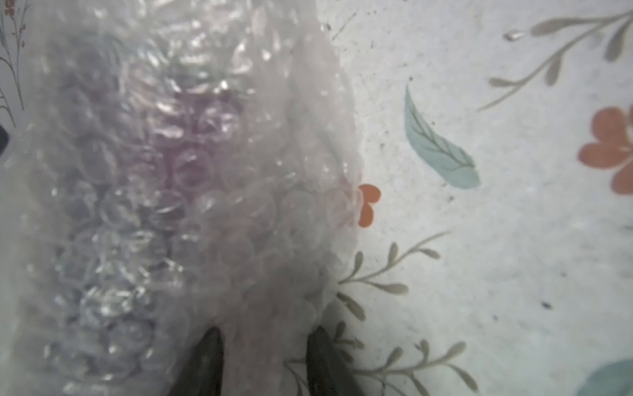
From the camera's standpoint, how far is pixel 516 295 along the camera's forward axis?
0.273 ft

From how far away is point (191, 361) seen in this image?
0.247 ft

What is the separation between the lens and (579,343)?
80 millimetres

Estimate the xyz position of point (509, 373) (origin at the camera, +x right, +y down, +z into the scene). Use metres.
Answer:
(0.049, 0.043, 0.084)

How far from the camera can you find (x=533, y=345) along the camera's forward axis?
3.25 inches

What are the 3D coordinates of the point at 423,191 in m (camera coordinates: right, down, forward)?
(0.031, -0.002, 0.088)

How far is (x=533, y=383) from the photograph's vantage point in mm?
83

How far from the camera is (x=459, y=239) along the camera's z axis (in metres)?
0.086

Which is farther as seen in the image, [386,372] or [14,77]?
[14,77]

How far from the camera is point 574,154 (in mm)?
78

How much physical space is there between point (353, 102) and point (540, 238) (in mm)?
60

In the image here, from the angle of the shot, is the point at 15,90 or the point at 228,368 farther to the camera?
the point at 15,90

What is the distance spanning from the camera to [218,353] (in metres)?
0.085

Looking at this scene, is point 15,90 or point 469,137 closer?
point 469,137

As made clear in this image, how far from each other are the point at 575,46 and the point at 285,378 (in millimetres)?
122

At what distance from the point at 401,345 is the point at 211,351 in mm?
57

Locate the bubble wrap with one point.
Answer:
[133, 239]
